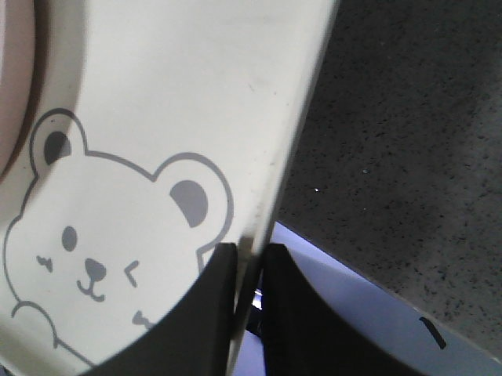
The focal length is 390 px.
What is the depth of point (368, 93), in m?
0.261
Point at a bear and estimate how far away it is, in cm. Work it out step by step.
Position in the image: (108, 240)
Opposite edges: (72, 353), (136, 164)
Apparent size = sqrt((136 - 72)^2 + (353 - 164)^2) = 200 px
Physical size ≈ 8.1 cm
Depth = focal length * physical size / apparent size = 390 * 8.1 / 200 = 15.8 cm
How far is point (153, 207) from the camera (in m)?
0.140
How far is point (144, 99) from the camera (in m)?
0.142
